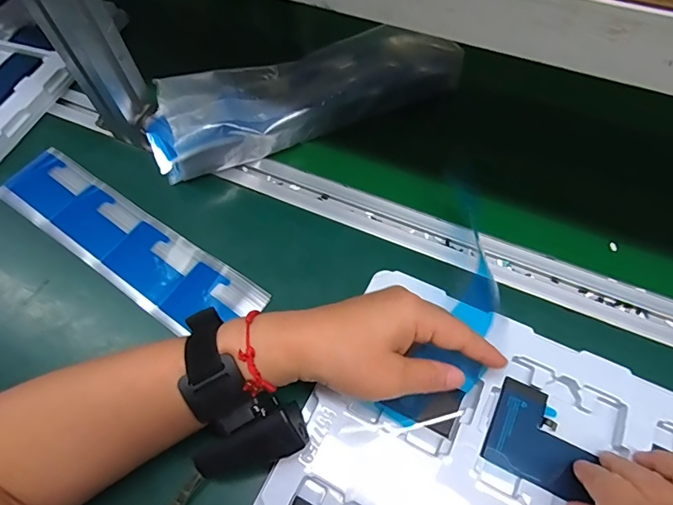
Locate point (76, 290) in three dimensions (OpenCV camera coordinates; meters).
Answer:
(-0.225, 0.033, 0.378)

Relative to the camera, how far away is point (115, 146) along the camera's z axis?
0.463 meters

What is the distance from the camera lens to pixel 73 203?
0.421m

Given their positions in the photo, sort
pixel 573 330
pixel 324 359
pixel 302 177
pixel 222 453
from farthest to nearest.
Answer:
pixel 302 177 → pixel 573 330 → pixel 222 453 → pixel 324 359

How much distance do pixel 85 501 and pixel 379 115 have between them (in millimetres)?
415

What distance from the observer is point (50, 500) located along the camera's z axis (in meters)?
0.255

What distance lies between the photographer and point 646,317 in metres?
0.355

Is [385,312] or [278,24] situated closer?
[385,312]

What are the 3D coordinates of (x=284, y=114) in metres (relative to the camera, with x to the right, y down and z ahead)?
(-0.049, -0.130, 0.410)

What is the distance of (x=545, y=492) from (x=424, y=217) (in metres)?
0.234

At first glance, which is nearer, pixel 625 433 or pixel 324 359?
pixel 324 359

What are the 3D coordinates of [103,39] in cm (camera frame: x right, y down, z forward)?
(-20.0, -18.2, 37.3)

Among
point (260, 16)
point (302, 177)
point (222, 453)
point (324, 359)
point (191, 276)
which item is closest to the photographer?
point (324, 359)

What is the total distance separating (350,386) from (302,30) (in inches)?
23.16

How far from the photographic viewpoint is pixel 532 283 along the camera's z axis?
0.371m

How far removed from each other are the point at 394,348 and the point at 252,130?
250mm

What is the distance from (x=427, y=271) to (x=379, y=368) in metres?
0.133

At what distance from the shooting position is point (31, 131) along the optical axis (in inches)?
18.72

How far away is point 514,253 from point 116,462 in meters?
0.334

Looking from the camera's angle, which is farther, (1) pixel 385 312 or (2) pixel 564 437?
(2) pixel 564 437

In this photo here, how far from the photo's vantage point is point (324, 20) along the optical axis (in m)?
0.677

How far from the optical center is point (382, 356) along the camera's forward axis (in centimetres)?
25.5

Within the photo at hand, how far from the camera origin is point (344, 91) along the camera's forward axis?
1.368ft
